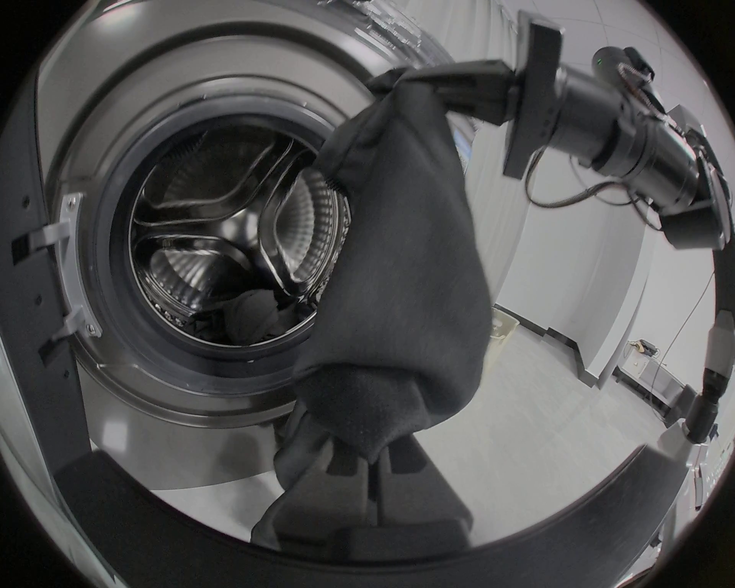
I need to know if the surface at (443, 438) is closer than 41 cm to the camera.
nope
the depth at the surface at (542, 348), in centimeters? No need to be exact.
143
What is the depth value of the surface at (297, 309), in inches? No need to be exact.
15
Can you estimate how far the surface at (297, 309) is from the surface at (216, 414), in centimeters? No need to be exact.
23
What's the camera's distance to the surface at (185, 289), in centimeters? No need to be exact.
36
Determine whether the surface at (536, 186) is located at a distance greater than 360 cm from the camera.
nope
